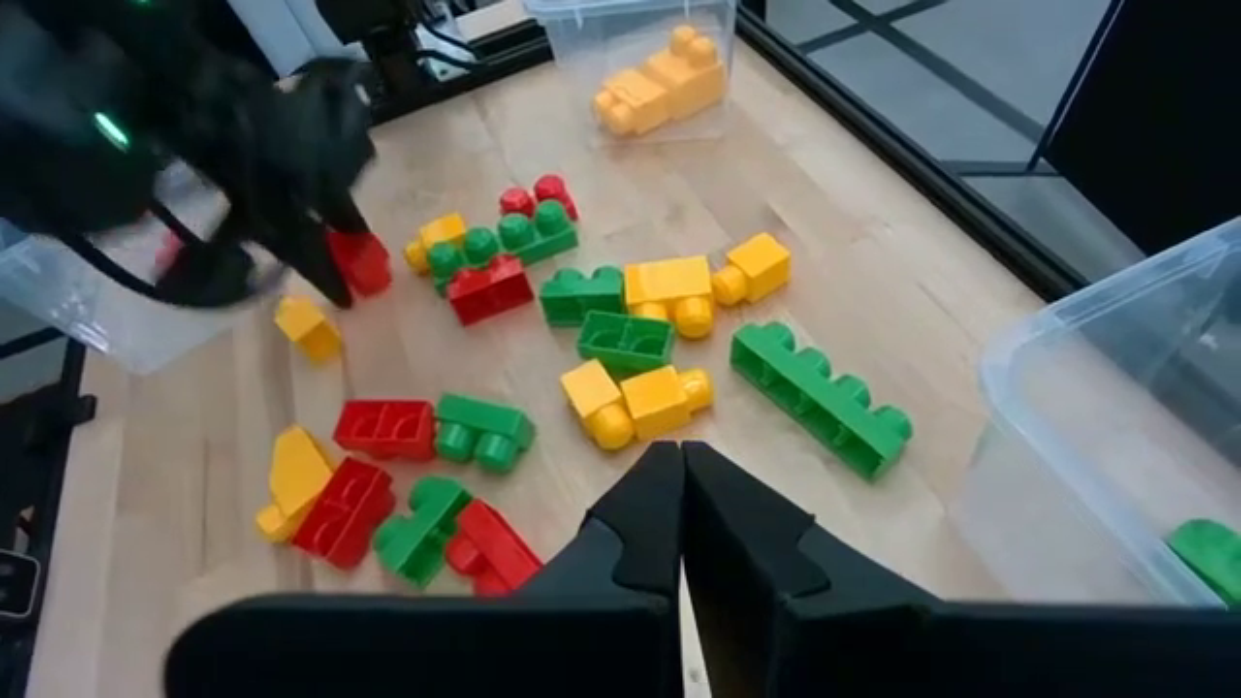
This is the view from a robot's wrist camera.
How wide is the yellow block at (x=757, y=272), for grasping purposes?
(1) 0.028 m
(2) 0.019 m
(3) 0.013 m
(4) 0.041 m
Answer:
4
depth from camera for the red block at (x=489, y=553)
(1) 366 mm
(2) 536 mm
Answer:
1
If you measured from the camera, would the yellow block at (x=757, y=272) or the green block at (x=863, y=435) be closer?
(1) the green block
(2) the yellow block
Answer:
1
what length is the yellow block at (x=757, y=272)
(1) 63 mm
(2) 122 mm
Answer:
1
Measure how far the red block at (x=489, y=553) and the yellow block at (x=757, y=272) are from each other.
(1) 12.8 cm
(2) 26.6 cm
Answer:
2
